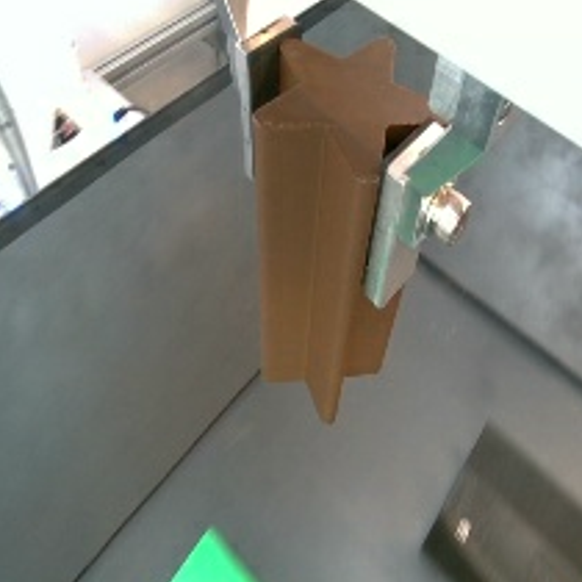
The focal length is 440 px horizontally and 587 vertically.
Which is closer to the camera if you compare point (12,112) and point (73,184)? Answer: point (73,184)
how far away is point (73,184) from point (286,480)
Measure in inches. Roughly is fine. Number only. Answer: 11
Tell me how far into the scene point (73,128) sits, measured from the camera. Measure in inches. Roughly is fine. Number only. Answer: 20
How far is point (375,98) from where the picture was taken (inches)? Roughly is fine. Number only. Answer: 5
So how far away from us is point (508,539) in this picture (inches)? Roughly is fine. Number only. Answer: 15
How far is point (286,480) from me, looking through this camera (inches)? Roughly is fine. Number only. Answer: 17
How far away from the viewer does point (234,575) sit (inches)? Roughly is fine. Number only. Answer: 13
